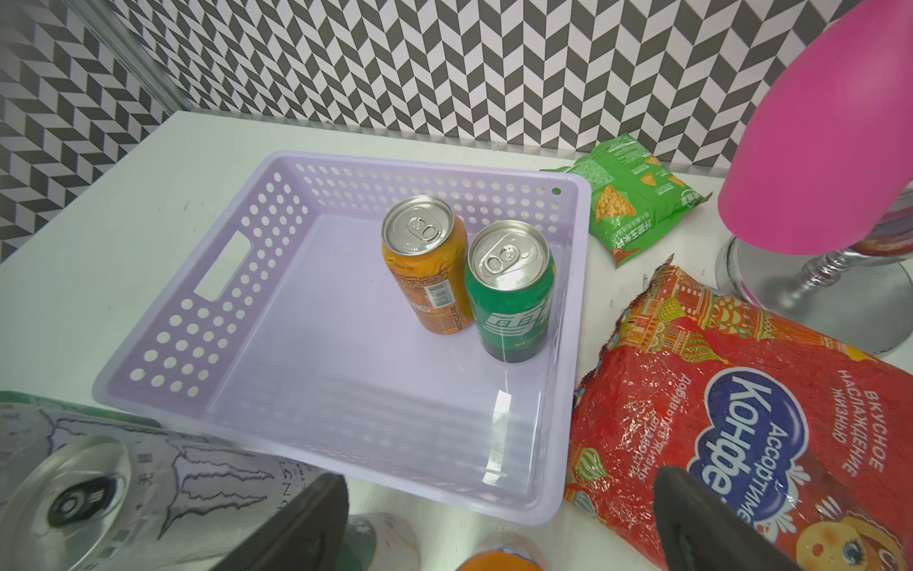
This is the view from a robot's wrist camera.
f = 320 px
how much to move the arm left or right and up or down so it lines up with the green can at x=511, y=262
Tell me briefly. 1.9 cm to the right and 1.3 cm up, roughly.
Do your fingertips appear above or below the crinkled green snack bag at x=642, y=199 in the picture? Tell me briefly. In the picture, the fingertips are below the crinkled green snack bag at x=642, y=199.
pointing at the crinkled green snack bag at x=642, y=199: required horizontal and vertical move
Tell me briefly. I'd say 16.8 cm to the right and 2.5 cm up.
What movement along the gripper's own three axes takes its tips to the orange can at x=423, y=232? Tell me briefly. 4.4 cm to the left, 2.5 cm up and 16.4 cm forward.
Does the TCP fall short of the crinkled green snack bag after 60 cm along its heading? no
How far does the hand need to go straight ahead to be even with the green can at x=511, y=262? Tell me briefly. 13.9 cm more.
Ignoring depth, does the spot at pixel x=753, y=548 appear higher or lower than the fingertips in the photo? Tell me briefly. In the photo, the spot at pixel x=753, y=548 appears lower than the fingertips.
